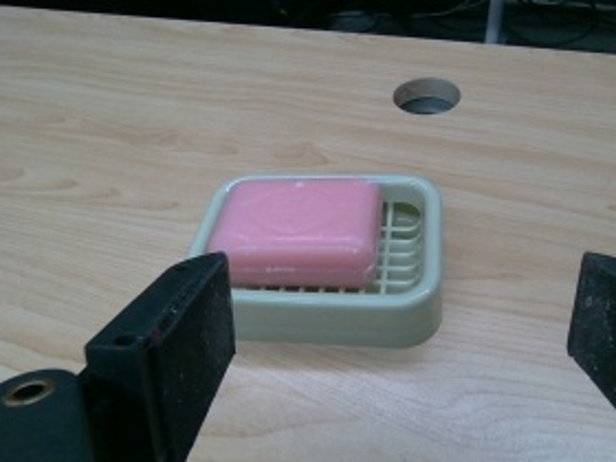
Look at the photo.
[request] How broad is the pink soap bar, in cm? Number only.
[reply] 7.7
